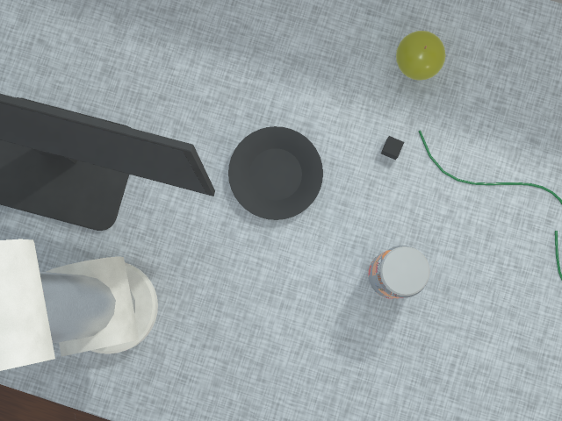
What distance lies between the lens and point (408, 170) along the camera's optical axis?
1.285m

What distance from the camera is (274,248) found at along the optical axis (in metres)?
1.268

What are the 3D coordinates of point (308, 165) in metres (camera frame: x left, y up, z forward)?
(-0.043, 0.070, 1.274)

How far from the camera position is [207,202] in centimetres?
127.6

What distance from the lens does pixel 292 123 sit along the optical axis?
1292 mm

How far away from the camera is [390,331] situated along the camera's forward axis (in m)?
1.255

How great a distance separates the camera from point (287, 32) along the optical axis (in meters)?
1.310

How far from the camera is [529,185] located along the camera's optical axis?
128.2 centimetres

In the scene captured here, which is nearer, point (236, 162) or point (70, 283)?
point (70, 283)

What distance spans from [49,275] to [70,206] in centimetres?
38.8

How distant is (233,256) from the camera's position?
1.266 m

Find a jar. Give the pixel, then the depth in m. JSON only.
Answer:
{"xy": [399, 273], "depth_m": 1.134}

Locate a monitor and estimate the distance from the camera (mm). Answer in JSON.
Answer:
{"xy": [77, 181], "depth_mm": 1267}

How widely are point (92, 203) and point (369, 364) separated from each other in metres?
0.490

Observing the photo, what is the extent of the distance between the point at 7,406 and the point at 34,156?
3.375 ft

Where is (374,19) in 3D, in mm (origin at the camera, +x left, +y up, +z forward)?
(-150, 306, 1314)

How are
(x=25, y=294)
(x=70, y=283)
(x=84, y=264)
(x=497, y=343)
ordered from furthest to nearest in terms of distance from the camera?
(x=497, y=343)
(x=84, y=264)
(x=70, y=283)
(x=25, y=294)

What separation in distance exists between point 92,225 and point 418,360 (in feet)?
1.770

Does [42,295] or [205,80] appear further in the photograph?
[205,80]
